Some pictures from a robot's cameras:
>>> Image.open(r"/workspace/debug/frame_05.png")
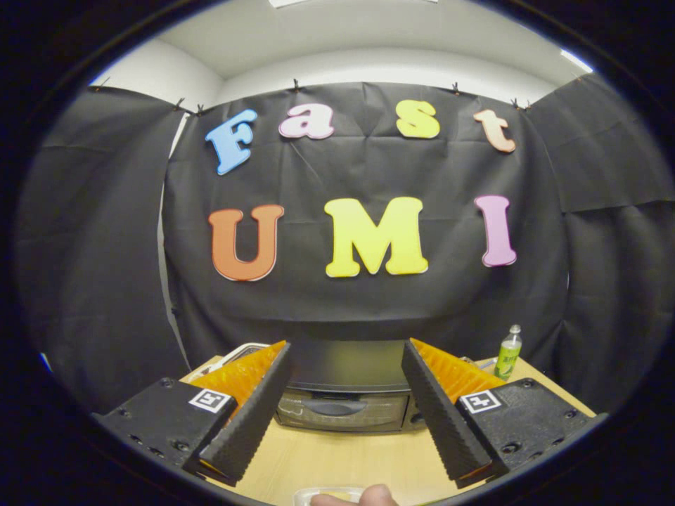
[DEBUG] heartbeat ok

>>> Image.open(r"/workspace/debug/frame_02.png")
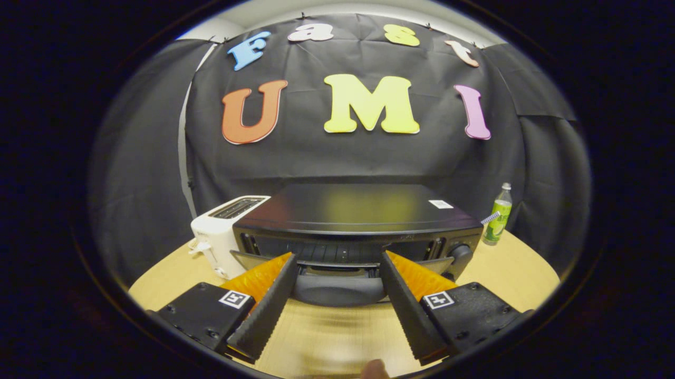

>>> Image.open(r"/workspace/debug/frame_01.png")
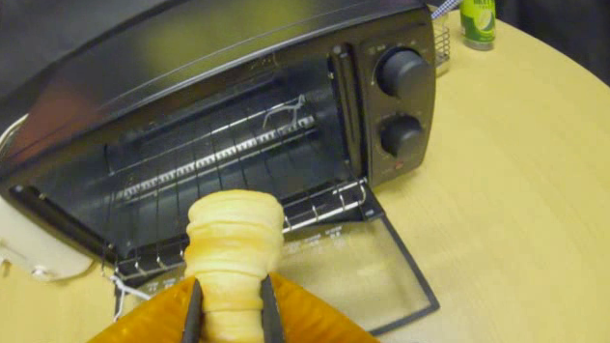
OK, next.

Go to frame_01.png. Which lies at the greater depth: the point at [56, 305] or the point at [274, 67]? point at [56, 305]
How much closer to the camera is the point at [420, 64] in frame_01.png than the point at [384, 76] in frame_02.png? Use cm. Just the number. 34.1
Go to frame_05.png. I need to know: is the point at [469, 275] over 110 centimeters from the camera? no
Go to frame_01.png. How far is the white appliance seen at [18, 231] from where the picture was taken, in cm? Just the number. 19.5
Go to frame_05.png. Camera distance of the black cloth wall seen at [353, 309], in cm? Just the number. 72.6
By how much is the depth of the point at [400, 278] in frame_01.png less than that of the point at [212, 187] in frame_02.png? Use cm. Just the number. 33.6
